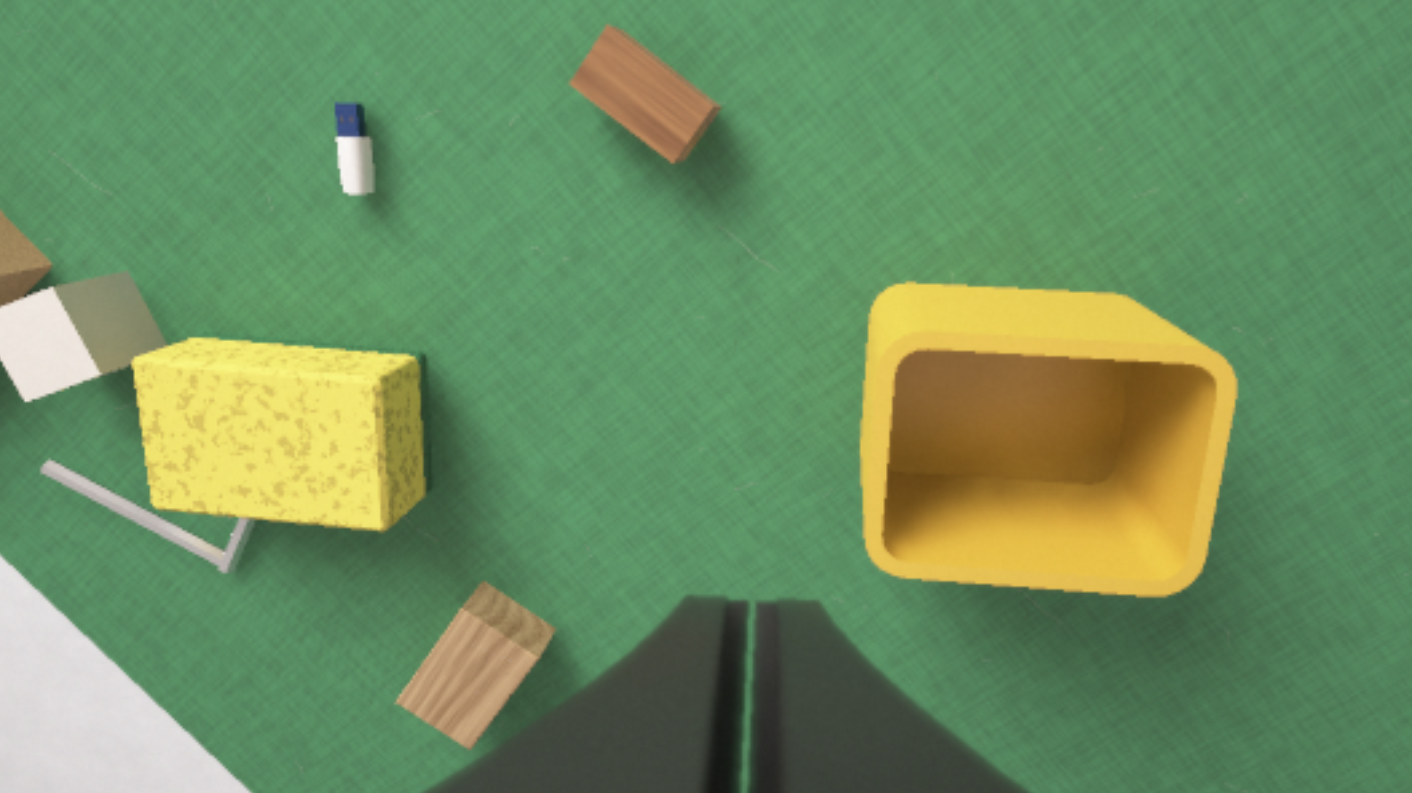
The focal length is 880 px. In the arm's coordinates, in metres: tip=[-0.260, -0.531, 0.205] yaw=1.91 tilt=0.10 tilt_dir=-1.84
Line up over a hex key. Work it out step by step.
Hex key: pixel (156, 521)
Spot straight below the gripper: (820, 256)
Error right in the picture ≈ -0.272 m
Error up in the picture ≈ -0.126 m
Picture right, in the arm's axes = (cos(yaw), sin(yaw)) = (cos(1.91), sin(1.91)) = (-0.333, 0.943)
Picture up, in the arm's axes = (-sin(yaw), cos(yaw)) = (-0.943, -0.333)
Move = error right × picture right + error up × picture up = -0.272 × (-0.333, 0.943) + (-0.126) × (-0.943, -0.333) = (0.209, -0.215) m
New position = tip + move = (-0.260, -0.531) + (0.209, -0.215) = (-0.051, -0.746) m
Length of the move = √(0.209² + (-0.215)²) = 0.300 m
Lined up before moving (within 0.02 m)? 0.300 ≥ 0.02, so no
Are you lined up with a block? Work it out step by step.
Block: pixel (644, 95)
Spot straight below the gripper: (820, 256)
Error right in the picture ≈ -0.061 m
Error up in the picture ≈ 0.053 m
Picture right, in the arm's axes = (cos(yaw), sin(yaw)) = (cos(1.91), sin(1.91)) = (-0.333, 0.943)
Picture up, in the arm's axes = (-sin(yaw), cos(yaw)) = (-0.943, -0.333)
Move = error right × picture right + error up × picture up = -0.061 × (-0.333, 0.943) + 0.053 × (-0.943, -0.333) = (-0.030, -0.075) m
New position = tip + move = (-0.260, -0.531) + (-0.030, -0.075) = (-0.290, -0.606) m
Length of the move = √((-0.030)² + (-0.075)²) = 0.081 m
Lined up (within 0.02 m)? 0.081 ≥ 0.02, so no
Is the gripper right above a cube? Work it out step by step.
Cube: pixel (71, 333)
Spot straight below the gripper: (820, 256)
Error right in the picture ≈ -0.268 m
Error up in the picture ≈ -0.037 m
Picture right, in the arm's axes = (cos(yaw), sin(yaw)) = (cos(1.91), sin(1.91)) = (-0.333, 0.943)
Picture up, in the arm's axes = (-sin(yaw), cos(yaw)) = (-0.943, -0.333)
Move = error right × picture right + error up × picture up = -0.268 × (-0.333, 0.943) + (-0.037) × (-0.943, -0.333) = (0.124, -0.240) m
New position = tip + move = (-0.260, -0.531) + (0.124, -0.240) = (-0.136, -0.771) m
Length of the move = √(0.124² + (-0.240)²) = 0.270 m
Lined up (within 0.02 m)? 0.270 ≥ 0.02, so no
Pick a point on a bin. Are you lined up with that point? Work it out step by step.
Bin: pixel (1040, 440)
Spot straight below the gripper: (820, 256)
Error right in the picture ≈ 0.086 m
Error up in the picture ≈ -0.065 m
Picture right, in the arm's axes = (cos(yaw), sin(yaw)) = (cos(1.91), sin(1.91)) = (-0.333, 0.943)
Picture up, in the arm's axes = (-sin(yaw), cos(yaw)) = (-0.943, -0.333)
Move = error right × picture right + error up × picture up = 0.086 × (-0.333, 0.943) + (-0.065) × (-0.943, -0.333) = (0.033, 0.103) m
New position = tip + move = (-0.260, -0.531) + (0.033, 0.103) = (-0.227, -0.428) m
Length of the move = √(0.033² + 0.103²) = 0.108 m
Lined up (within 0.02 m)? 0.108 ≥ 0.02, so no
